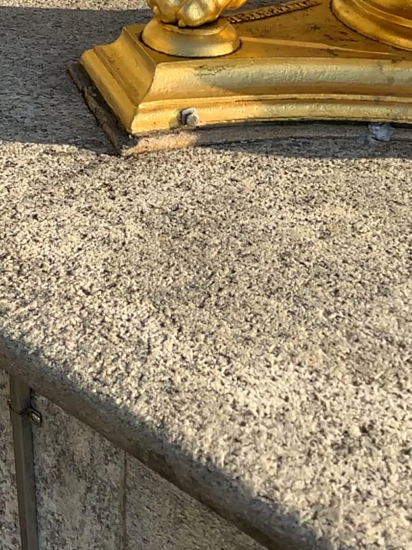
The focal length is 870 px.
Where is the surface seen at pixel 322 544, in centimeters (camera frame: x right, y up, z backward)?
(7, -16, -52)

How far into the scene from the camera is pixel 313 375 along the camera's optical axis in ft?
2.03

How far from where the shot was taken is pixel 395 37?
37.8 inches

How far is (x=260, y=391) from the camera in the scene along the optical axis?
0.61m

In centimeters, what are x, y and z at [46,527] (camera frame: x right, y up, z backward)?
(-18, -28, -101)

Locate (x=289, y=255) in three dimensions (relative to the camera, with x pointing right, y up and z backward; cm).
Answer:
(7, 2, -73)

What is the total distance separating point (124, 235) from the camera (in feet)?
2.46

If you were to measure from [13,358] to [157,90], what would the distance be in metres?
0.36

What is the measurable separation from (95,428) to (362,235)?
0.30 meters

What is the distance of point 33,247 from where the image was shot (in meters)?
0.73

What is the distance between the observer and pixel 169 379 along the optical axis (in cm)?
61

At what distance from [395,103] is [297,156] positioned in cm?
14

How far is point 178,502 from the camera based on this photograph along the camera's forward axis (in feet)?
2.68

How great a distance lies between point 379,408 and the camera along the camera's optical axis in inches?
23.5

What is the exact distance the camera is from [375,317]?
2.21ft
